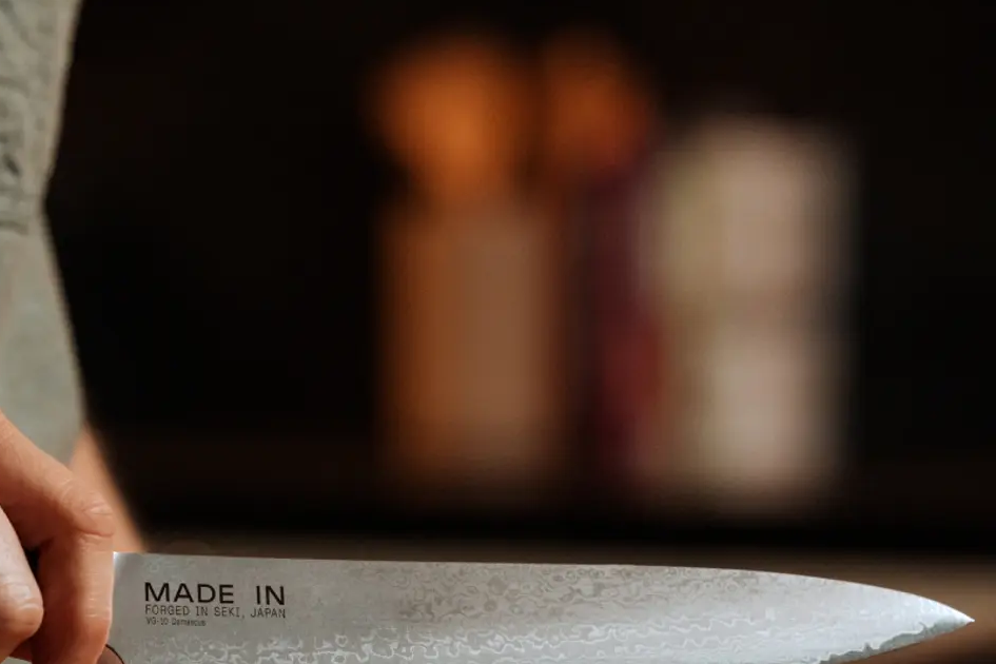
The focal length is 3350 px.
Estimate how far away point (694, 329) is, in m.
2.101
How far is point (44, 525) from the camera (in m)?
0.711
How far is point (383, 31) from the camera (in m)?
2.135
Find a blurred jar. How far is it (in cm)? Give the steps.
Location: (462, 284)
Endpoints: (452, 37), (472, 503)
Size in pixels = sqrt((472 - 452)^2 + (503 - 37)^2) = 466 px
Real size ≈ 29.5 cm
Distance = focal length * real size / size in pixels = 3350 * 29.5 / 466 = 212.1 cm
